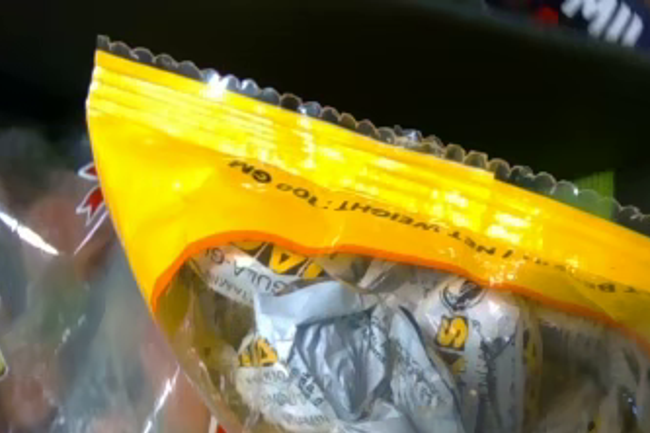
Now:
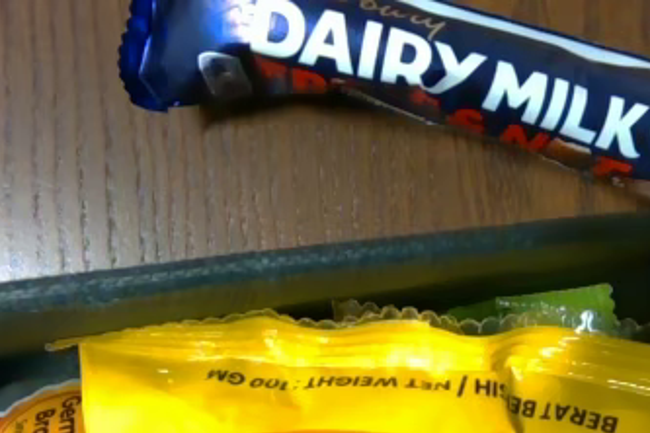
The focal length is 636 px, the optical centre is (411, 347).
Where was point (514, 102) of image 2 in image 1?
[588, 12]
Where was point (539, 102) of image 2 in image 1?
[606, 19]
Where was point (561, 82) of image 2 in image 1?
[626, 9]
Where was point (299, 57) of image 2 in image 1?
out of view
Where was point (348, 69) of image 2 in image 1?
out of view
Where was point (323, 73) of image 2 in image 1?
out of view
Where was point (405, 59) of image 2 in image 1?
out of view
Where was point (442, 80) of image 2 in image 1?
out of view
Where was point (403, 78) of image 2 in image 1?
out of view
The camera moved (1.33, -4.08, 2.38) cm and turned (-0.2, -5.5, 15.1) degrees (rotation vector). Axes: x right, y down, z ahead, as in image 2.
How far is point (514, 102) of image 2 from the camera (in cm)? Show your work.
Same point in image 1: (588, 12)
Lens distortion: small
Corrected for the turn = (588, 12) rotated by (0.2, 5.5, -15.1) degrees = (558, -43)
Parallax in y = -43 − 102 = -145 px
Pixels from centre = -43 − 347 = -390 px
Depth = (focal length × move down − pixels from centre × move ahead) / parallax = (636 × (-4.08) − (-390) × 2.38) / (-145) = (-2594.88 − (-928.2)) / (-145) = -1666.68 / (-145) = 11.5 cm
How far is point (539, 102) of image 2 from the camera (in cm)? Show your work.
Same point in image 1: (606, 19)
Lens distortion: small
Corrected for the turn = (606, 19) rotated by (0.2, 5.5, -15.1) degrees = (578, -42)
Parallax in y = -42 − 102 = -144 px
Pixels from centre = -42 − 347 = -389 px
Depth = (focal length × move down − pixels from centre × move ahead) / parallax = (636 × (-4.08) − (-389) × 2.38) / (-144) = (-2594.88 − (-925.82)) / (-144) = -1669.06 / (-144) = 11.6 cm
